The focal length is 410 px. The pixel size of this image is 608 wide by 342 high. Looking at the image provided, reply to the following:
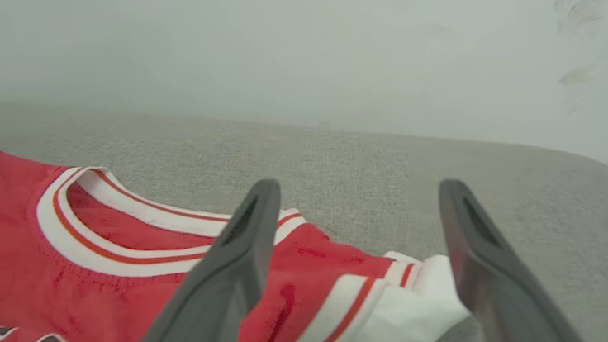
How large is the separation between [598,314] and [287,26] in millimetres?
470

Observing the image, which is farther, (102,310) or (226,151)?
(226,151)

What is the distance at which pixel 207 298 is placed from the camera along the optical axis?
78mm

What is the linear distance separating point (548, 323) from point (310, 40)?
52.3 centimetres

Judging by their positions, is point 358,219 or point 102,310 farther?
point 358,219

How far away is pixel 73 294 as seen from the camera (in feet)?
0.706

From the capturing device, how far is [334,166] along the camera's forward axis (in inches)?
13.37

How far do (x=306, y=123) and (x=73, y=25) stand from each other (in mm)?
343

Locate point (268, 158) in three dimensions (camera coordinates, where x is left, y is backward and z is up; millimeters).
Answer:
(29, -347, 11)

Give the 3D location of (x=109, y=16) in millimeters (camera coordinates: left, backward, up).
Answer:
(260, -567, 208)

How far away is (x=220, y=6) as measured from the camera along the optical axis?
1.768 ft

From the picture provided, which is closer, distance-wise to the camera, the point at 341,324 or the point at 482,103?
the point at 341,324

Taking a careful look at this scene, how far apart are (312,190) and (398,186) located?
0.069m

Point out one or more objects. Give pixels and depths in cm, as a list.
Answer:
- collar [101,223]: 25.9 cm
- pale wall [240,0]: 53.0 cm

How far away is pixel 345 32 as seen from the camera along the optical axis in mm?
533

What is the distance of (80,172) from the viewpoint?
280mm

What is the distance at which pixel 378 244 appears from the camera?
25.9 centimetres

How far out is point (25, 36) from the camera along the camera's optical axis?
23.65 inches
